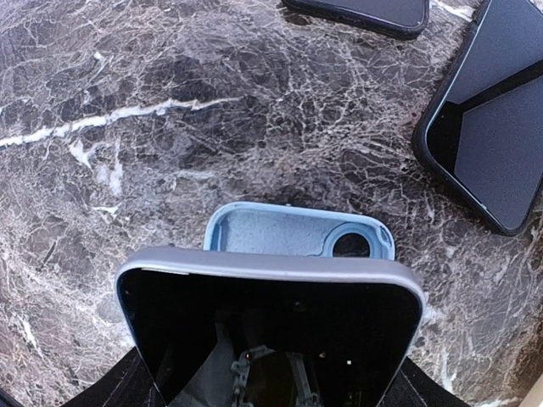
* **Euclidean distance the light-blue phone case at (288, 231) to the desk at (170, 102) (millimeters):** 80
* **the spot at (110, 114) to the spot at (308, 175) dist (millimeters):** 101
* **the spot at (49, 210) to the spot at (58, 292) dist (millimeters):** 46
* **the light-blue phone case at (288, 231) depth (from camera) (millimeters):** 119
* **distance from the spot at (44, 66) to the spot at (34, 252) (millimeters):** 115
